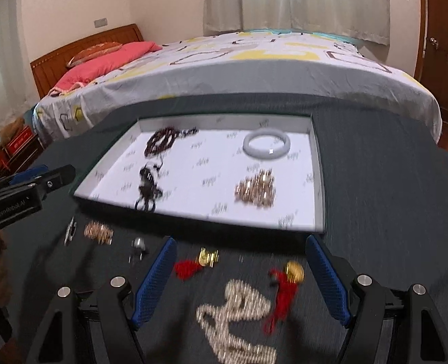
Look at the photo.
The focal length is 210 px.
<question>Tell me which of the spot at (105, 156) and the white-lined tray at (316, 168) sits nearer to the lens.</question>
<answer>the white-lined tray at (316, 168)</answer>
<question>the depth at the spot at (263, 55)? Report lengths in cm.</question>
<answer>around 51 centimetres</answer>
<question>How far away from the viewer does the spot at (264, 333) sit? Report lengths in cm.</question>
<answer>around 13 centimetres</answer>
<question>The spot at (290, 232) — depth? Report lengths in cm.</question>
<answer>around 16 centimetres</answer>
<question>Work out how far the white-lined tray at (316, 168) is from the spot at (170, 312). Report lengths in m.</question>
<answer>around 0.21 metres</answer>
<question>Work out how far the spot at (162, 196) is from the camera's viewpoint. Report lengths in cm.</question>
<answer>around 25 centimetres</answer>
